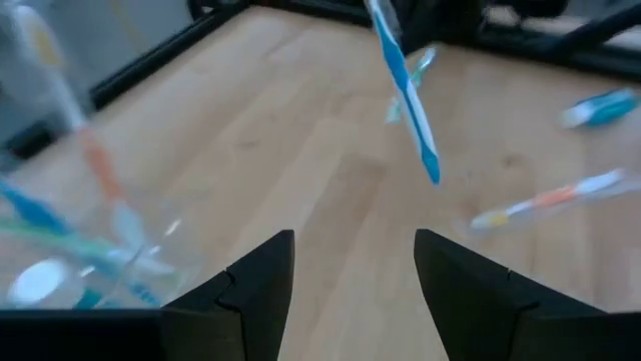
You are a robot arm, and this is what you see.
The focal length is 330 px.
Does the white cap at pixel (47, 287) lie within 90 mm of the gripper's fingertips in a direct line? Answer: no
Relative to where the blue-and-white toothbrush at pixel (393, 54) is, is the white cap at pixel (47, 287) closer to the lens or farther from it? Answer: closer
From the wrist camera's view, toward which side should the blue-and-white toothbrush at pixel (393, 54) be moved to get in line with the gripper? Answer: left
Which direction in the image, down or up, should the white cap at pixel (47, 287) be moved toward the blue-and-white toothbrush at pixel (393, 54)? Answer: up
